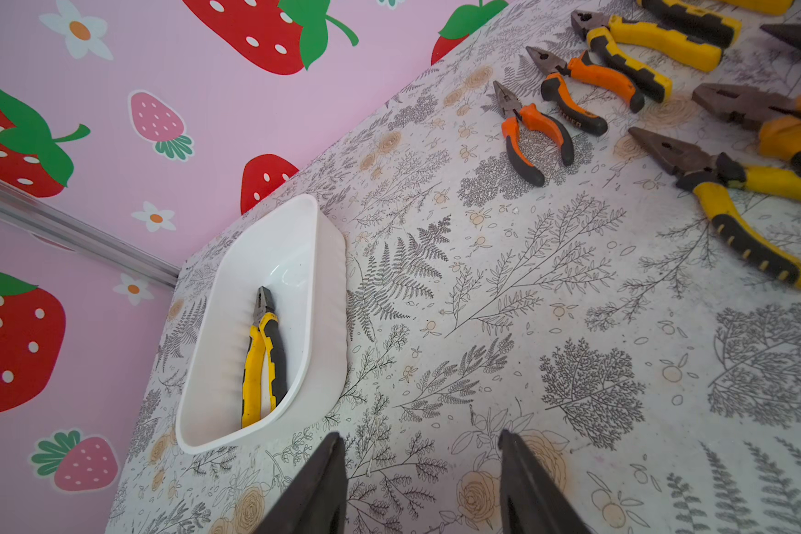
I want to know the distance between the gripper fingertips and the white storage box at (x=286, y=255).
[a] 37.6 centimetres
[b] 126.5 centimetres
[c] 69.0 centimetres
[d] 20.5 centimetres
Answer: [a]
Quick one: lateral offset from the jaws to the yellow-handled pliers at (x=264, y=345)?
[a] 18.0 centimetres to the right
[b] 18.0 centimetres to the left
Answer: [b]
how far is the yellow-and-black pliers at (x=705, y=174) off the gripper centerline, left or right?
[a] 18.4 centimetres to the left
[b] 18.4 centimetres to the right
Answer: [b]
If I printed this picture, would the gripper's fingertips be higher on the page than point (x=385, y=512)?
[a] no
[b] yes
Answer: [b]
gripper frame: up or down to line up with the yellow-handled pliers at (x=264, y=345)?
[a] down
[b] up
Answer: [a]
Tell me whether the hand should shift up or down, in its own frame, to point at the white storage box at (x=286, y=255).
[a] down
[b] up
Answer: [a]
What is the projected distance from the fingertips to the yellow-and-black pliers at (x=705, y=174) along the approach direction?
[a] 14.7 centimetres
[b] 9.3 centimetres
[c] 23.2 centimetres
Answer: [a]
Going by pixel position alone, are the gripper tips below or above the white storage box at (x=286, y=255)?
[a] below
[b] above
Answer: [a]
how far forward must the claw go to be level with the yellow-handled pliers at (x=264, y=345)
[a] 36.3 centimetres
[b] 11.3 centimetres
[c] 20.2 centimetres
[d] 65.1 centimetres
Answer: [c]
